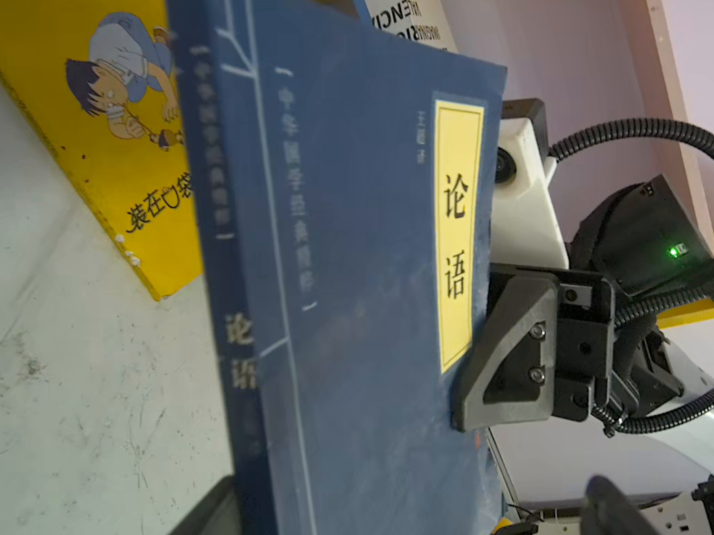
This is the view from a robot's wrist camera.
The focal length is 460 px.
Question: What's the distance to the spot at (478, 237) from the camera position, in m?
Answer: 0.18

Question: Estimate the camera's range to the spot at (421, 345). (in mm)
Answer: 154

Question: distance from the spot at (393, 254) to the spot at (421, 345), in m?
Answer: 0.04

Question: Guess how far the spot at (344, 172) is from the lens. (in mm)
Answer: 106

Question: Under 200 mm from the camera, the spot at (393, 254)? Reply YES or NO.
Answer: YES.

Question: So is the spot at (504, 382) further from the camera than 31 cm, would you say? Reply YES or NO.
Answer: NO.

